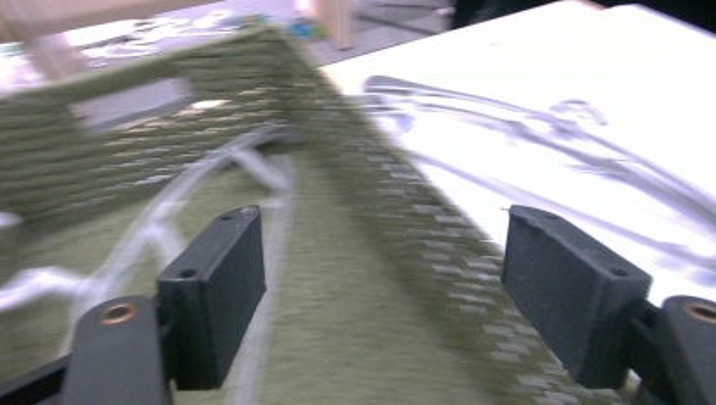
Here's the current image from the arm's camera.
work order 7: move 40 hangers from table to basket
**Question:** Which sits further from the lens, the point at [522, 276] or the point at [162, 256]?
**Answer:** Looks like the point at [162, 256].

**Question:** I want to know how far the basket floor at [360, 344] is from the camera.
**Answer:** That's 25.8 cm.

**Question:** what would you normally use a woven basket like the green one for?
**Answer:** it's normally used for storing or carrying things around.

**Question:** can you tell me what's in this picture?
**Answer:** a blurry close-up of a green woven basket with pale hanger-like items in it and more on the white surface beside it, with dark gripper fingers in front.

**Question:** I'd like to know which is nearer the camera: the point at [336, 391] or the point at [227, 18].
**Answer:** Going with the point at [336, 391].

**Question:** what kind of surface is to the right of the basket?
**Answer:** a plain white surface, like a tabletop

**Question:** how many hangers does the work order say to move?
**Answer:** 40 hangers

